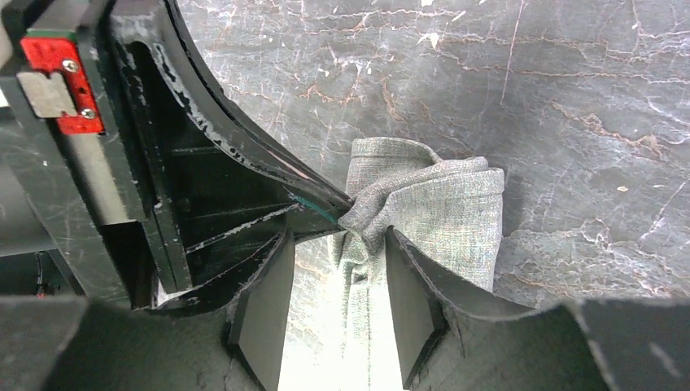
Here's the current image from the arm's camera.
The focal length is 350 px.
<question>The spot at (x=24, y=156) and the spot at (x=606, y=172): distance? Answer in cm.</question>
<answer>20.7 cm</answer>
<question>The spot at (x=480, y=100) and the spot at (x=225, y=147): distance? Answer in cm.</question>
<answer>14.2 cm</answer>
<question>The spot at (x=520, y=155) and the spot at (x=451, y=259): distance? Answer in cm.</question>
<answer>6.5 cm</answer>
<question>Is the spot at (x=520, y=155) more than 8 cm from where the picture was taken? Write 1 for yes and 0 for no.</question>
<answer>1</answer>
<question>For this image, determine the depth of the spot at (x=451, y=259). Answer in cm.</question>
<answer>16.4 cm</answer>
